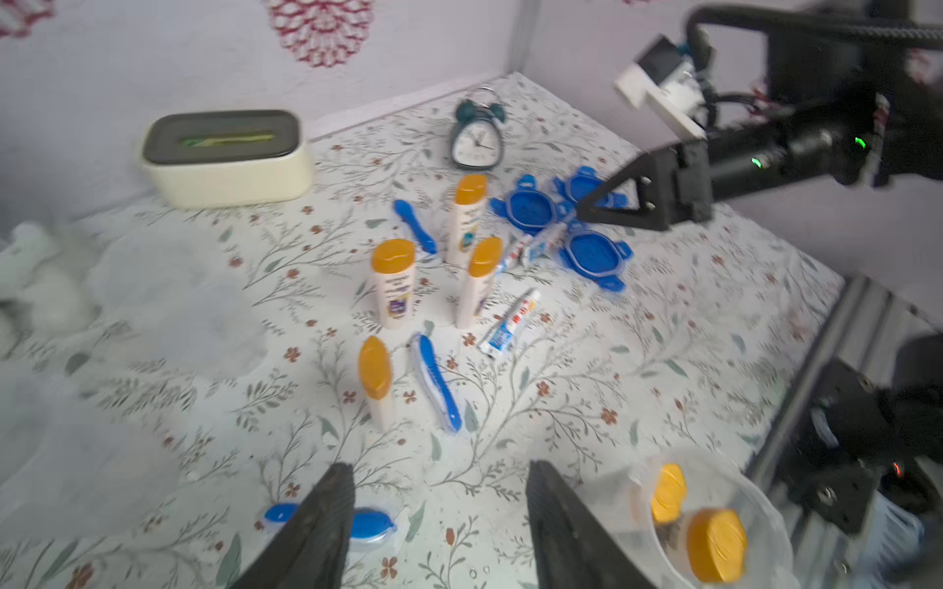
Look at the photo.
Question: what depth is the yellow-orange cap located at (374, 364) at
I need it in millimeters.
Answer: 239

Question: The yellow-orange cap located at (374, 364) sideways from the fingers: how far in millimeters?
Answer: left: 53

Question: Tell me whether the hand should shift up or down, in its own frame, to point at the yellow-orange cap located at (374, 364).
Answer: down

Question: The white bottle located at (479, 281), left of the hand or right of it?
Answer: right

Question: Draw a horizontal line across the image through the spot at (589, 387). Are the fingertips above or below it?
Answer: below

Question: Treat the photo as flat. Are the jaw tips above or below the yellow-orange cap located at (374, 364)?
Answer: below

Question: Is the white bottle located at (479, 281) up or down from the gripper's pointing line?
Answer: down

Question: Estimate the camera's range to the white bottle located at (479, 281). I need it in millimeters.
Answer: 325

